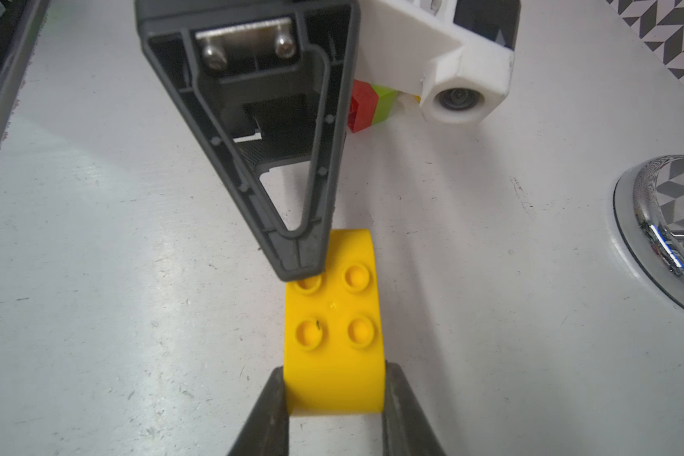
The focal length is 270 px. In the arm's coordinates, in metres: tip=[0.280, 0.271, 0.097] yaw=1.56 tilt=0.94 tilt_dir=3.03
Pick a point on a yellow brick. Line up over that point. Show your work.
Yellow brick: at (334, 334)
Spot straight below the gripper: (325, 377)
Error right in the picture ≈ 0.001 m
Error up in the picture ≈ 0.012 m
Picture right, in the arm's axes = (cos(yaw), sin(yaw)) = (cos(1.56), sin(1.56)) = (0.011, 1.000)
Picture up, in the arm's axes = (-sin(yaw), cos(yaw)) = (-1.000, 0.011)
Move = error right × picture right + error up × picture up = 0.001 × (0.011, 1.000) + 0.012 × (-1.000, 0.011) = (-0.012, 0.001) m
Target = tip + move = (0.280, 0.271) + (-0.012, 0.001) = (0.268, 0.272) m
Length of the move = √((-0.012)² + 0.001²) = 0.012 m
Lined up before moving (within 0.02 m)? 0.012 < 0.02, so yes
